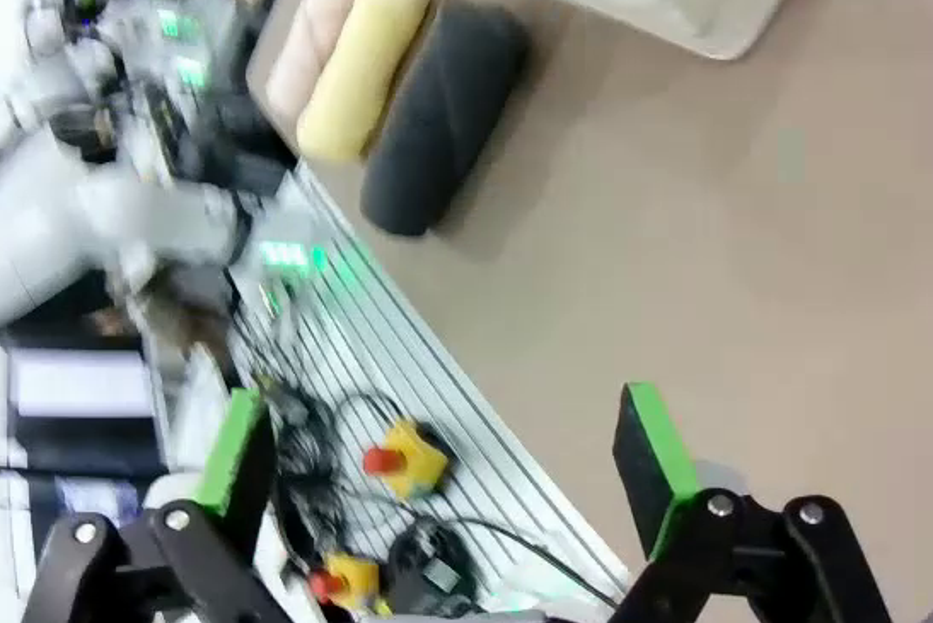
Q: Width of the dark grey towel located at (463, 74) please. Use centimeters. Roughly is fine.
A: around 8cm
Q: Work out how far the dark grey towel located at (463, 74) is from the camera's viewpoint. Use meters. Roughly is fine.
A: around 0.49m
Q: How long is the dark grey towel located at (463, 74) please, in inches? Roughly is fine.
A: around 8in
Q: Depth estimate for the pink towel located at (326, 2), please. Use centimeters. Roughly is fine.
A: around 75cm
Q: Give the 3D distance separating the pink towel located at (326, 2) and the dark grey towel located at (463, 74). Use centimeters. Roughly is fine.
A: around 35cm
